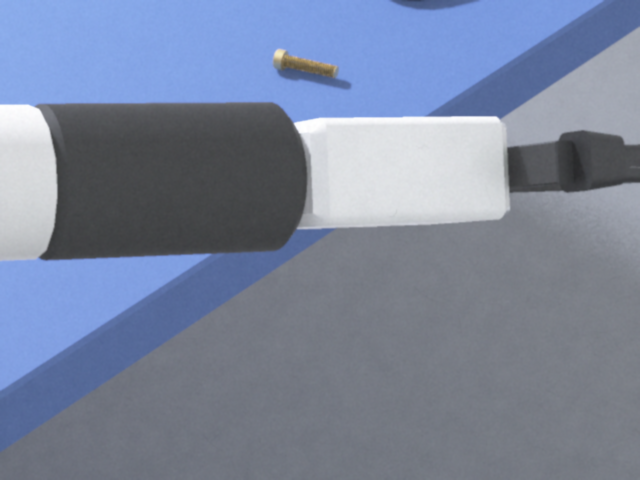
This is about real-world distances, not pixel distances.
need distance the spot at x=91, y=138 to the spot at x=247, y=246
It's about 59 mm.

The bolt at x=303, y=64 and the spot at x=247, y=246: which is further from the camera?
Probably the bolt at x=303, y=64.

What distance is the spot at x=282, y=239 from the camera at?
Roughly 585 mm.

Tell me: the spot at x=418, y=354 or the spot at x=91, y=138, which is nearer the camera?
The spot at x=91, y=138 is in front.

